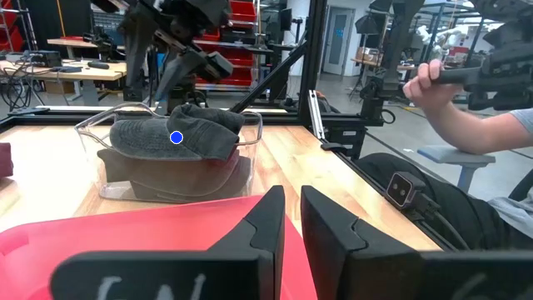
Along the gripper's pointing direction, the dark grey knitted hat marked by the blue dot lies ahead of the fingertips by 25.7 cm.
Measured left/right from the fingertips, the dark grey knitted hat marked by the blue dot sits 13.7 cm to the left.
